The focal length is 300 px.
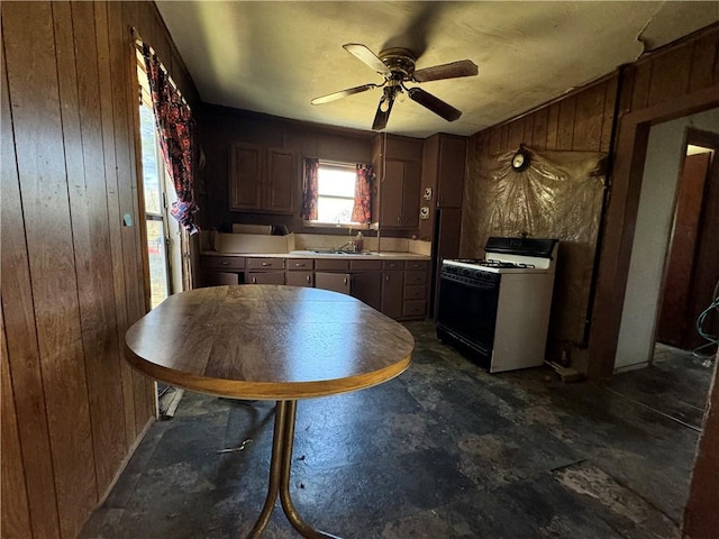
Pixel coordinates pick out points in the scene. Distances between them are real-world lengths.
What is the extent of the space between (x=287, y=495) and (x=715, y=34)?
339 cm

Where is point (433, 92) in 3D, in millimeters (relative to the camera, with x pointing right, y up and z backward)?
(685, 1647, -2814)

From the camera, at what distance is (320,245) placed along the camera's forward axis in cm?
421

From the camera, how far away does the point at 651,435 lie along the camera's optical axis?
74.8 inches

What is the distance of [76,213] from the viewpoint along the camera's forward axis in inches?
43.9

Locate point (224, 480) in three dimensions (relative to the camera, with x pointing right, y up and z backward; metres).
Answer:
(-0.64, -1.00, -1.43)

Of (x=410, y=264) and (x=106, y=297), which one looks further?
(x=410, y=264)

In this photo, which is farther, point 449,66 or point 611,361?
point 611,361

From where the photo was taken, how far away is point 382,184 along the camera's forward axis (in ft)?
13.5

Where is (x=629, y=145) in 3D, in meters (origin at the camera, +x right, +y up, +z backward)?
(2.05, 0.94, -2.29)

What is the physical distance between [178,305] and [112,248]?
40 centimetres

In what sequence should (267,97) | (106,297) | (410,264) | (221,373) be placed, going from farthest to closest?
(410,264)
(267,97)
(106,297)
(221,373)

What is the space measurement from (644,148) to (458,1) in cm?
182

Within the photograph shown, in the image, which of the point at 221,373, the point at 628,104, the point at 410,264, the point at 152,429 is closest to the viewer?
the point at 221,373

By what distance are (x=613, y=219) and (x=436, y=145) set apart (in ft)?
7.34

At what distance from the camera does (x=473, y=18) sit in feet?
5.93

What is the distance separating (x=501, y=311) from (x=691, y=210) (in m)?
2.67

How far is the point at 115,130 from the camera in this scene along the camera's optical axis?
4.58 ft

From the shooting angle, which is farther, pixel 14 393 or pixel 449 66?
pixel 449 66

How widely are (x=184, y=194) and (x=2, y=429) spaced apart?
1.74 meters

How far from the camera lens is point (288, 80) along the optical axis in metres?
2.70

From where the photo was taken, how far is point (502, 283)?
260cm

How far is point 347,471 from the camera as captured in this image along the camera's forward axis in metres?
1.53
